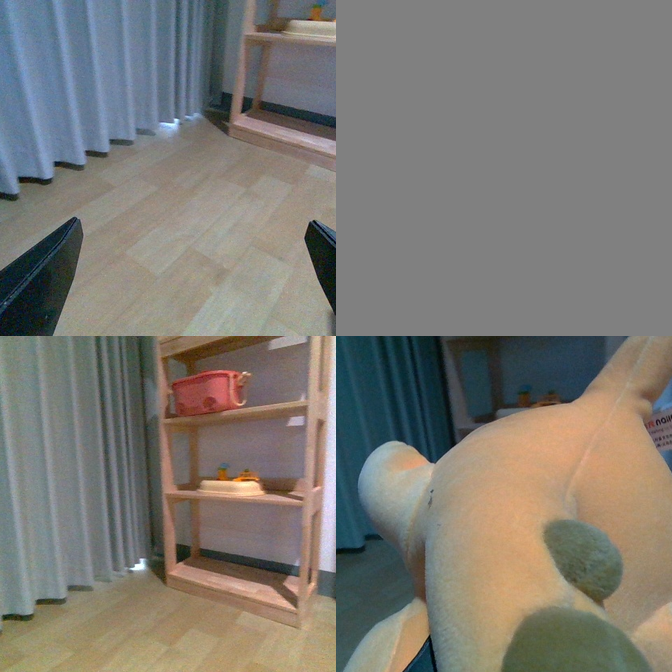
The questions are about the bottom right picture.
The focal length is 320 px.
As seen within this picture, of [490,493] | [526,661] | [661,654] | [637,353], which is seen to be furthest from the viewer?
[637,353]

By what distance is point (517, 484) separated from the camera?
0.089 meters

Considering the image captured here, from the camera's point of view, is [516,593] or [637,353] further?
[637,353]

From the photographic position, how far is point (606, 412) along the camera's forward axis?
0.467 ft

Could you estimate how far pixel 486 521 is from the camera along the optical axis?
0.251ft

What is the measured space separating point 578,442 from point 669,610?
0.070 metres

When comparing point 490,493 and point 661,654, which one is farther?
point 661,654

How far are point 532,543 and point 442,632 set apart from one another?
0.028m

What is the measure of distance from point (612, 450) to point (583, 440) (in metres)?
0.014

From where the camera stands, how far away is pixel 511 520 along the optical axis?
0.248ft

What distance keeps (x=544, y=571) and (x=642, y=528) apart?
0.216 feet

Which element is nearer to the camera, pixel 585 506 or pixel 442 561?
pixel 442 561

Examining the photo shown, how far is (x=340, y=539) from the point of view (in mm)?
1341

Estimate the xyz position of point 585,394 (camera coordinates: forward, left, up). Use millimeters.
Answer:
(157, -38, 52)

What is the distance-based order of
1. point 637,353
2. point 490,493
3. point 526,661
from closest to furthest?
1. point 526,661
2. point 490,493
3. point 637,353

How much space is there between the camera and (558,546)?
0.245 ft

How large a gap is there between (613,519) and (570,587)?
0.053 meters

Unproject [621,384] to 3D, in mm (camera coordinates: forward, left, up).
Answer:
(153, -53, 54)

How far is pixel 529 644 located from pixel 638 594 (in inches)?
2.75

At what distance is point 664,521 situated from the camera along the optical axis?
126 mm

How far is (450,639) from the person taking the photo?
0.066m

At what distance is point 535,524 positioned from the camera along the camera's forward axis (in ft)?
0.250

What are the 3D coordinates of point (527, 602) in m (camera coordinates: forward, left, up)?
(0.064, -0.005, -0.020)
